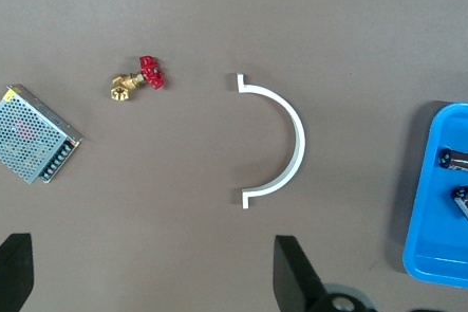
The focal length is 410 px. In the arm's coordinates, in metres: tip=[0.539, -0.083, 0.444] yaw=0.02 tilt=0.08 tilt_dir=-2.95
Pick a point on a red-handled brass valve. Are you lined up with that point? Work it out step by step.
Red-handled brass valve: at (150, 74)
Spot straight below the gripper: (195, 113)
Offset right in the picture ≈ -0.059 m
Offset up in the picture ≈ 0.061 m
Picture right, in the arm's axes = (cos(yaw), sin(yaw)) = (cos(0.02), sin(0.02)) = (1.000, 0.020)
Picture up, in the arm's axes = (-sin(yaw), cos(yaw)) = (-0.020, 1.000)
Move = offset right * picture right + offset up * picture up = -0.059 * (1.000, 0.020) + 0.061 * (-0.020, 1.000) = (-0.060, 0.060) m
New position = tip + move = (0.539, -0.083) + (-0.060, 0.060) = (0.479, -0.023) m
Length of the move = sqrt((-0.060)^2 + 0.060^2) = 0.085 m
Lined up (within 0.02 m)? 0.085 >= 0.02, so no
